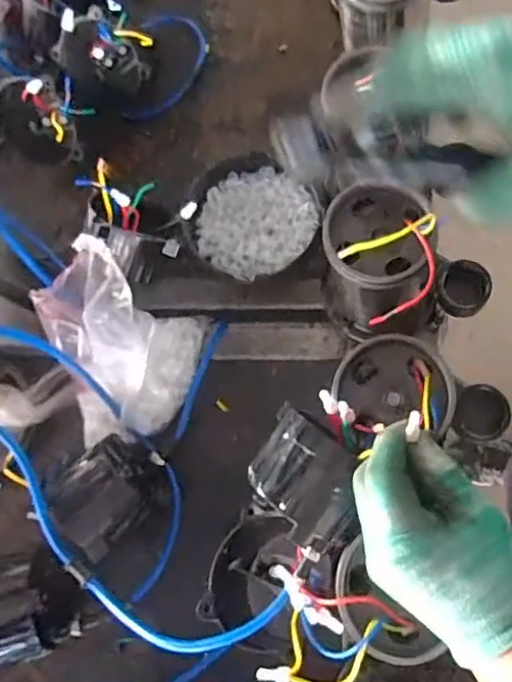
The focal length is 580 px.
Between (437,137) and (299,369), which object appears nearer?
(437,137)

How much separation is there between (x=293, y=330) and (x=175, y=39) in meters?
0.41

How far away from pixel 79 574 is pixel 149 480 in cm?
9.1

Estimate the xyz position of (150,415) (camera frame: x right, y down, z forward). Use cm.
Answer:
(-9.5, 7.1, 61.6)

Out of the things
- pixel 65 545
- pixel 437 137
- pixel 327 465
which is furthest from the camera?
pixel 65 545

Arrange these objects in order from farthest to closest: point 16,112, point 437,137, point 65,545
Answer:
1. point 16,112
2. point 65,545
3. point 437,137

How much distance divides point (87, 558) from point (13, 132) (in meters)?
0.47

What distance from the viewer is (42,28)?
27.73 inches

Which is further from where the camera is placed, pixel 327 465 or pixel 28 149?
pixel 28 149

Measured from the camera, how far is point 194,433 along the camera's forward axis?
616 millimetres

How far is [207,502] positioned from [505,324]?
97.7 cm

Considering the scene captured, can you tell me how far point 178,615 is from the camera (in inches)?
21.76

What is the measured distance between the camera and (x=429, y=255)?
1.411 ft

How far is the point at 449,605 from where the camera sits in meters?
0.32

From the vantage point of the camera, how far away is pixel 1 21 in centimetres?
73.4

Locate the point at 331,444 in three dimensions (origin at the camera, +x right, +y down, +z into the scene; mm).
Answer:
(55, 68, 390)

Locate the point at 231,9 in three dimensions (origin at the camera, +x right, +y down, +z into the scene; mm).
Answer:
(-25, -418, 726)

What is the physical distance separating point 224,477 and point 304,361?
13.9 cm

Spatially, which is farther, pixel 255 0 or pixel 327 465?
pixel 255 0

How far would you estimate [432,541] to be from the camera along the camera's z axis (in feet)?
1.04

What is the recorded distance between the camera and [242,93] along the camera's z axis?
717 millimetres

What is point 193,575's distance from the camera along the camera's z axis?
568mm

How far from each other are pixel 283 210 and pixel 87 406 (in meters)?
0.29
